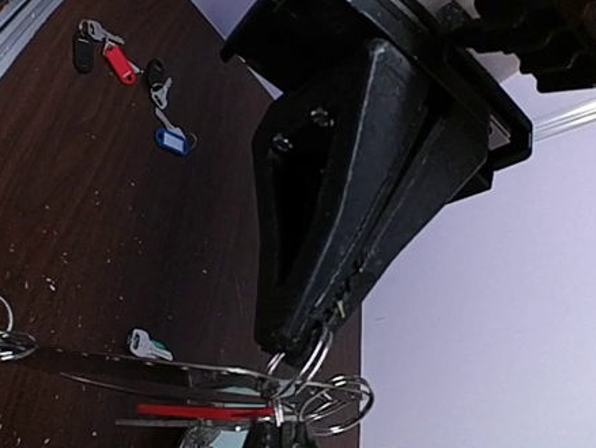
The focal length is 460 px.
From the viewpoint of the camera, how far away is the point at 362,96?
0.107m

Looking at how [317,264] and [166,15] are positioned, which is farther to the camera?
[166,15]

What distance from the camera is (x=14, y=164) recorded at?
0.318 meters

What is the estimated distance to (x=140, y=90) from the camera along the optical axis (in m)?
0.472

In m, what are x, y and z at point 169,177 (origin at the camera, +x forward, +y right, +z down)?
(0.481, -0.138, -0.049)

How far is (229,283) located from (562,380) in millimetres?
515

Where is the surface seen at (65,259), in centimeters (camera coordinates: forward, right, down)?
(34.3, -18.8, 3.1)

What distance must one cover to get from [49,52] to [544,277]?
0.770 meters

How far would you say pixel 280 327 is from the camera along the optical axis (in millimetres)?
106

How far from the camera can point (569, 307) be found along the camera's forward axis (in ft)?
2.137

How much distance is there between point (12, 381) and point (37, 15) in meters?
0.328

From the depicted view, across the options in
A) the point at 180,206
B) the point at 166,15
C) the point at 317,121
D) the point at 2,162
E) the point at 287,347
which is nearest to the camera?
the point at 287,347

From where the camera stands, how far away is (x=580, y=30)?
78mm

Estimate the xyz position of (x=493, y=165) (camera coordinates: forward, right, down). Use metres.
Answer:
(0.152, 0.069, -0.020)

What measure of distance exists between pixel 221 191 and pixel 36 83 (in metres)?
0.265

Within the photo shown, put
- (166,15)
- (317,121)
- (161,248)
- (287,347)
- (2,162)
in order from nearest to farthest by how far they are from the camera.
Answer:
(287,347)
(317,121)
(2,162)
(161,248)
(166,15)

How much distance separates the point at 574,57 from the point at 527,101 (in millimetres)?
826

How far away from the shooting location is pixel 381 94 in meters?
0.108

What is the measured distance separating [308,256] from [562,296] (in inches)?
28.06

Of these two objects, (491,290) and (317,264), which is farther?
(491,290)

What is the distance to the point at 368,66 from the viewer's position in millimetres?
108

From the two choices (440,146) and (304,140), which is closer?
(440,146)

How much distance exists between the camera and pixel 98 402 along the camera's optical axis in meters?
0.333
